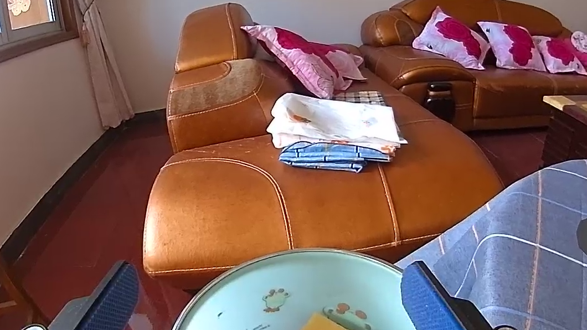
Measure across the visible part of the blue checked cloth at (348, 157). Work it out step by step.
Real size ≈ 28.7 cm
Edges: (281, 151), (388, 162)
Apparent size = sqrt((388 - 281)^2 + (162 - 151)^2) = 108 px
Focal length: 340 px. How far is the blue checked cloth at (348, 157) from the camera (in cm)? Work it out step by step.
Depth = focal length * real size / apparent size = 340 * 28.7 / 108 = 90.4 cm
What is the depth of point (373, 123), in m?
0.991
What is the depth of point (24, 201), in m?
1.398
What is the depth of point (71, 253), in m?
1.316
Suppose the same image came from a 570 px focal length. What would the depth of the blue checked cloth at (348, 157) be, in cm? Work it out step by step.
Depth = focal length * real size / apparent size = 570 * 28.7 / 108 = 151.5 cm
